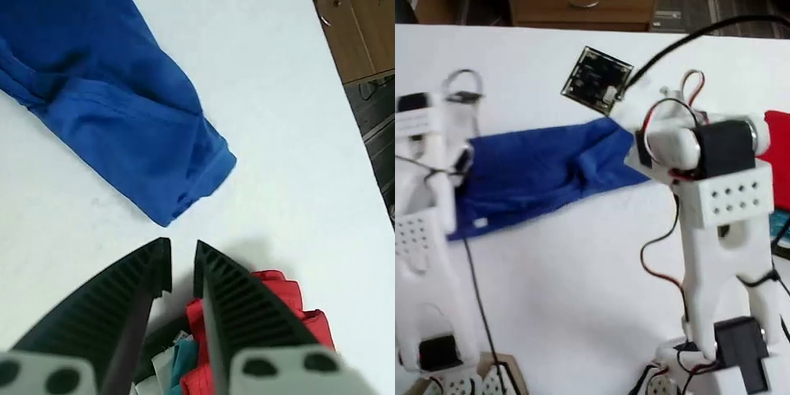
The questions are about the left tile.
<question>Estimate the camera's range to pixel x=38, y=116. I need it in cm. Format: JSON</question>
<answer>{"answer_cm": 27.4}</answer>
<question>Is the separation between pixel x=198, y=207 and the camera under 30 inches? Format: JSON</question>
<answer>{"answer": true}</answer>
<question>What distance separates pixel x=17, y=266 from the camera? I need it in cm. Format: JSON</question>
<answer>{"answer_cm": 28.0}</answer>
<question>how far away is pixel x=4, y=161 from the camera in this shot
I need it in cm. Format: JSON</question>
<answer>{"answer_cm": 27.5}</answer>
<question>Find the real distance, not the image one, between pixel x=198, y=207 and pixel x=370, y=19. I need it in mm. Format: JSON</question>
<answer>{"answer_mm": 945}</answer>
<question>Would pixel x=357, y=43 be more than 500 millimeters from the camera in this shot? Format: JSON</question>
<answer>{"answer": true}</answer>
